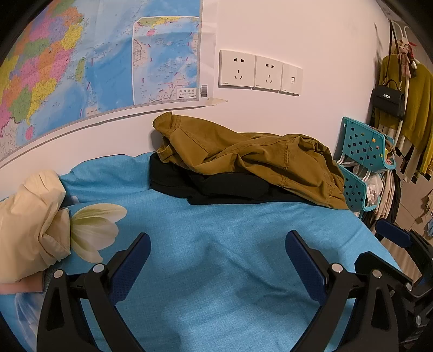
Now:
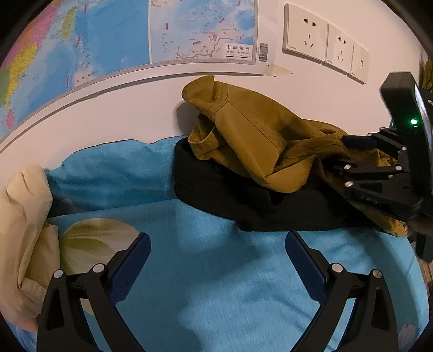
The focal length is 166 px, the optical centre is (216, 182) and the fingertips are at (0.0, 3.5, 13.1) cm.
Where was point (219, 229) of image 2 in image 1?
[176, 205]
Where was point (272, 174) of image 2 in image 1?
[199, 164]
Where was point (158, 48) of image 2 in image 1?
[138, 94]
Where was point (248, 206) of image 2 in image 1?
[192, 188]
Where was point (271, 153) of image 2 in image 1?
[201, 154]
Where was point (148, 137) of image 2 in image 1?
[133, 152]
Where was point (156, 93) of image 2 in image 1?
[137, 124]
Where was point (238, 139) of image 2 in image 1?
[181, 148]
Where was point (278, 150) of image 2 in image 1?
[206, 152]
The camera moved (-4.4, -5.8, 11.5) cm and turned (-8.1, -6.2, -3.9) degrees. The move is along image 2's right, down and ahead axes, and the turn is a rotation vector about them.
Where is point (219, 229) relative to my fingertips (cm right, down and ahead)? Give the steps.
In image 1: (176, 205)
Lens distortion: small
With the camera's turn undone = (176, 205) rotated by (8.1, 6.2, 3.9) degrees = (194, 179)
Shift in y = 179 − 229 = -50 px
Pixels from centre = 179 − 182 = -3 px
Depth = (focal length × move down − pixels from centre × move ahead) ÷ shift = (166 × (-5.8) − (-3) × 11.5) ÷ (-50) = (-962.8 − (-34.5)) ÷ (-50) = -928.3 ÷ (-50) = 18.6 cm
Right of the camera = (x − centre x) × depth ÷ focal length = (219 − 216) × 18.6 ÷ 166 = 0.3 cm
Down from the camera = (y − centre y) × depth ÷ focal length = (229 − 182) × 18.6 ÷ 166 = 5.3 cm
From the fingertips = (right, down, depth) − fingertips = (0.3, 5.3, 18.6) − (0.0, 3.5, 13.1) = (0.3, 1.8, 5.5) cm
Would closing now pinch that exact spot? no
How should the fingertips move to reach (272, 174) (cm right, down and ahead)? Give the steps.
In image 1: (199, 164)
Lens distortion: small
With the camera's turn undone = (199, 164) rotated by (8.1, 6.2, 3.9) degrees = (219, 139)
Shift in x = 219 − 272 = -53 px
Pixels from centre = 219 − 216 = 3 px
Depth = (focal length × move right − pixels from centre × move ahead) ÷ shift = (166 × (-4.4) − 3 × 11.5) ÷ (-53) = (-730.4 − 34.5) ÷ (-53) = -764.9 ÷ (-53) = 14.4 cm
Right of the camera = (x − centre x) × depth ÷ focal length = (272 − 216) × 14.4 ÷ 166 = 4.9 cm
Down from the camera = (y − centre y) × depth ÷ focal length = (174 − 182) × 14.4 ÷ 166 = -0.7 cm
From the fingertips = (right, down, depth) − fingertips = (4.9, -0.7, 14.4) − (0.0, 3.5, 13.1) = (4.9, -4.2, 1.3) cm
Would closing now pinch that exact spot? no
